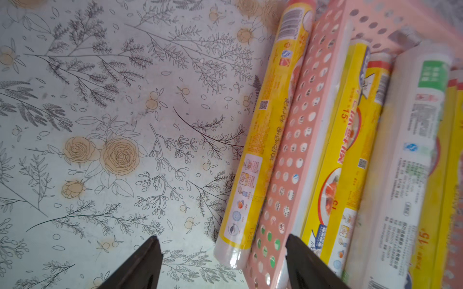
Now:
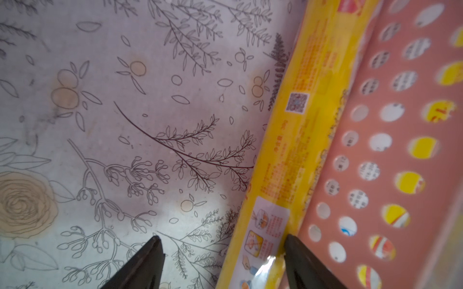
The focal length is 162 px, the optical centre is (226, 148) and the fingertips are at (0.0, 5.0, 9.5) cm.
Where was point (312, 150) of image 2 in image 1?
[271, 127]
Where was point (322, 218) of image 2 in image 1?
[281, 165]
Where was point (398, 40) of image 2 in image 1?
[308, 75]
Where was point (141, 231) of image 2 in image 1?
[179, 179]
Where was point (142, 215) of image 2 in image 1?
[181, 169]
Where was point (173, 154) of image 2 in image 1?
[200, 135]
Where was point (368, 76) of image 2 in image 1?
[299, 92]
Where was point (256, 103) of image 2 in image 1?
[246, 109]
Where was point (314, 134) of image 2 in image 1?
[272, 119]
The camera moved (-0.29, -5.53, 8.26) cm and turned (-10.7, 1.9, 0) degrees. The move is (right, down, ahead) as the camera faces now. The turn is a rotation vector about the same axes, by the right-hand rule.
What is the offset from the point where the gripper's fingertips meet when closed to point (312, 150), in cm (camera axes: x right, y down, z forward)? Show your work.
Match in image 1: (271, 127)
Lens distortion: small
Corrected for the turn = (271, 127) rotated by (10.7, -1.9, 0) degrees = (267, 95)
Parallax in y = 95 − 150 = -55 px
Pixels from centre = 95 − 148 = -53 px
Depth = (focal length × move down − pixels from centre × move ahead) / parallax = (162 × (-5.53) − (-53) × 8.26) / (-55) = (-895.86 − (-437.78)) / (-55) = -458.08 / (-55) = 8.3 cm
Right of the camera = (x − centre x) × depth / focal length = (312 − 226) × 8.3 / 162 = 4.4 cm
Down from the camera = (y − centre y) × depth / focal length = (150 − 148) × 8.3 / 162 = 0.1 cm
Offset = (right, down, depth) − fingertips = (4.4, 0.1, 8.3) − (0.0, 5.0, 9.5) = (4.4, -4.9, -1.2) cm
Between the fingers? no
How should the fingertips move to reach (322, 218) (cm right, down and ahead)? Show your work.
Match in image 1: (281, 165)
Lens distortion: small
Corrected for the turn = (281, 165) rotated by (10.7, -1.9, 0) degrees = (275, 135)
Parallax in y = 135 − 218 = -83 px
Pixels from centre = 135 − 148 = -13 px
Depth = (focal length × move down − pixels from centre × move ahead) / parallax = (162 × (-5.53) − (-13) × 8.26) / (-83) = (-895.86 − (-107.38)) / (-83) = -788.48 / (-83) = 9.5 cm
Right of the camera ≈ 5.7 cm
Down from the camera ≈ 3.9 cm
Offset = (right, down, depth) − fingertips = (5.7, 3.9, 9.5) − (0.0, 5.0, 9.5) = (5.7, -1.1, 0.0) cm
Between the fingers? no
